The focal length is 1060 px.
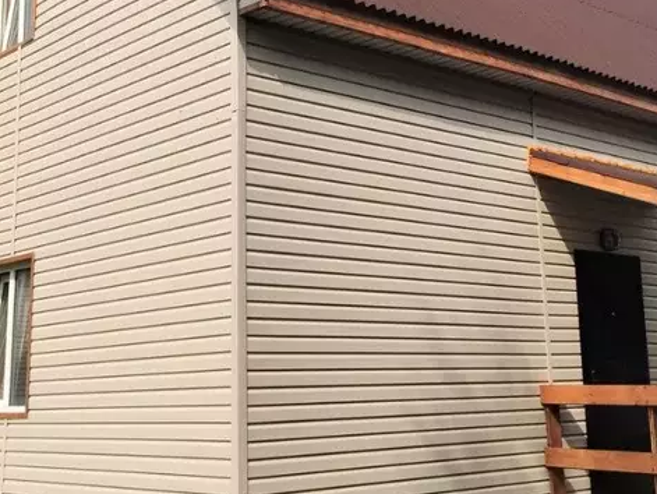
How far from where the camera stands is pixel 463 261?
320 inches

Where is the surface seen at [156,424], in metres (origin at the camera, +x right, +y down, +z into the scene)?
(-1.15, 1.18, 7.27)

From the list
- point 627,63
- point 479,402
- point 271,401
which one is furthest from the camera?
point 627,63

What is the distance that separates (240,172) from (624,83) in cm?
421

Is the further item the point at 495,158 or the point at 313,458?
the point at 495,158

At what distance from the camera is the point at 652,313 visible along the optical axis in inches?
386

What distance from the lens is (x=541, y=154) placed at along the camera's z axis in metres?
8.77

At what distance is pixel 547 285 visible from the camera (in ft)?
28.8

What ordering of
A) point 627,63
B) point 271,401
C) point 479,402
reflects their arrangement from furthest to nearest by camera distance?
point 627,63 → point 479,402 → point 271,401

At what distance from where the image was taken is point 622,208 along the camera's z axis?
968 cm

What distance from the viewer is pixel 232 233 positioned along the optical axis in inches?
264

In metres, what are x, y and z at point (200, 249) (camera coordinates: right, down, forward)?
(-0.84, 0.01, 7.02)

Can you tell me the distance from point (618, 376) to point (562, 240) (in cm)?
143

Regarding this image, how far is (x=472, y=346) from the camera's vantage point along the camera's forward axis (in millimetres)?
8033

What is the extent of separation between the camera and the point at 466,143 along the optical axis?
8319 mm

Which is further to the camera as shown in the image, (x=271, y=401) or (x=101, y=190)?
(x=101, y=190)

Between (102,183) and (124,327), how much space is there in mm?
1174

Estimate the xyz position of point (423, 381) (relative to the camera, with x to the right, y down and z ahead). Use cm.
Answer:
(67, 94, 764)

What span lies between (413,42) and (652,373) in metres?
4.05

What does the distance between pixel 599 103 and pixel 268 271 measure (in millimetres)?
3967

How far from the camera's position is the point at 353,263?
7346 mm

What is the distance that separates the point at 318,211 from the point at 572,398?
253cm

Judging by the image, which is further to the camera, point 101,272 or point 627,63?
point 627,63
